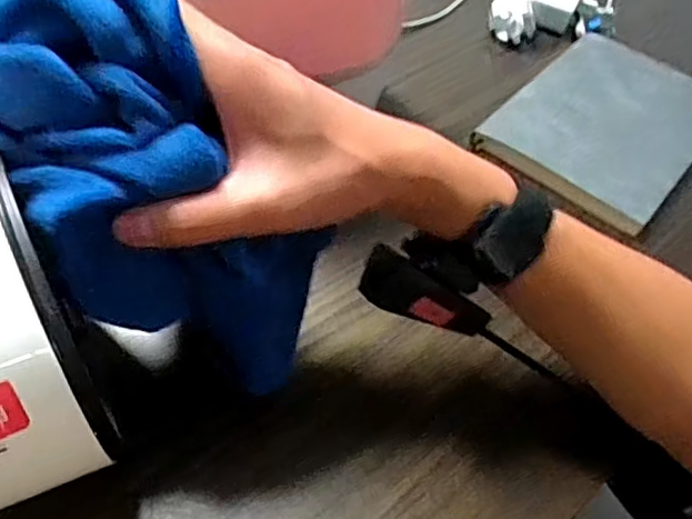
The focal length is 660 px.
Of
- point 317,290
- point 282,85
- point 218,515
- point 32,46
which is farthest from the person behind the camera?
point 317,290

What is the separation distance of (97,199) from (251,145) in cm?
6.6

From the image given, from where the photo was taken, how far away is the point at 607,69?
2.008ft

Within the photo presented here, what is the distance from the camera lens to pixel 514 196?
0.32 meters

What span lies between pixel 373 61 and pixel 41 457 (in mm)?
339

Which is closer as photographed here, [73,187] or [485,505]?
[73,187]

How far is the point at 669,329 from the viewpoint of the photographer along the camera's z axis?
13.19 inches

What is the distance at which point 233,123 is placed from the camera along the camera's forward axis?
0.27m

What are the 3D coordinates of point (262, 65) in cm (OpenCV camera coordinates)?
(-3.4, -7.8, 27.1)

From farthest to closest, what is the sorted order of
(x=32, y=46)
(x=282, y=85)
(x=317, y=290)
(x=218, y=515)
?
(x=317, y=290)
(x=218, y=515)
(x=282, y=85)
(x=32, y=46)

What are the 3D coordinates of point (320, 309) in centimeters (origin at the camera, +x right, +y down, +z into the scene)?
(-1.7, 3.2, 42.1)

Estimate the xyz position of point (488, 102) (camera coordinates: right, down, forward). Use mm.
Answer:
(119, -131, 579)

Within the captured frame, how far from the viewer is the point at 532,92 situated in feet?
1.93

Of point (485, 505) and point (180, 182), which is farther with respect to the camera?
point (485, 505)

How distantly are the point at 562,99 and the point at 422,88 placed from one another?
0.12 meters

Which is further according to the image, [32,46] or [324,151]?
[324,151]

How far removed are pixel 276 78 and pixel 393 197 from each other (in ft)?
0.24

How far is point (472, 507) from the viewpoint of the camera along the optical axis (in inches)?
13.96

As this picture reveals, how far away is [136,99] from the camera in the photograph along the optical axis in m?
0.25

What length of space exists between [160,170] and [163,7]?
0.06 metres

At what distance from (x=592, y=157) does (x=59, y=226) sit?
42.2 cm

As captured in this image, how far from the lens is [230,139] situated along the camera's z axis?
0.903 feet

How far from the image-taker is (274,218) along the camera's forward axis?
277 mm
